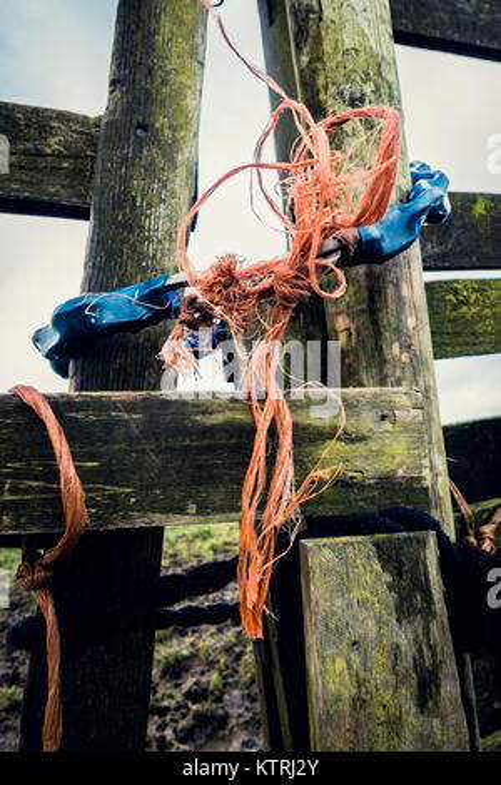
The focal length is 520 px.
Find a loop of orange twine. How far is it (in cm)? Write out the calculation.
Position in the image: (45, 563)
Edge pixels: (45, 400), (52, 750)
Span in pixels = √((52 − 45)² + (750 − 400)²) = 350 px
True span ≈ 28.7 cm
Distance from the camera = focal length × true span ÷ span in pixels = 520 × 28.7 ÷ 350 = 42.6 cm
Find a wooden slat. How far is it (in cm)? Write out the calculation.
Position in the image: (379, 647)
Edge pixels: (358, 536), (398, 750)
Span in pixels = √((398 − 358)² + (750 − 536)²) = 218 px
True span ≈ 18.0 cm
Distance from the camera = focal length × true span ÷ span in pixels = 520 × 18.0 ÷ 218 = 42.9 cm
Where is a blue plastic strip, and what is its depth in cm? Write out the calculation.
Position in the image: (104, 319)
Edge pixels: (35, 346), (176, 291)
Span in pixels = √((176 − 35)² + (346 − 291)²) = 151 px
True span ≈ 15.9 cm
Distance from the camera = focal length × true span ÷ span in pixels = 520 × 15.9 ÷ 151 = 54.8 cm
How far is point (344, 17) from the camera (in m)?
0.648
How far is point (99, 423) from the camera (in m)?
0.438
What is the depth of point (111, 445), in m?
0.439
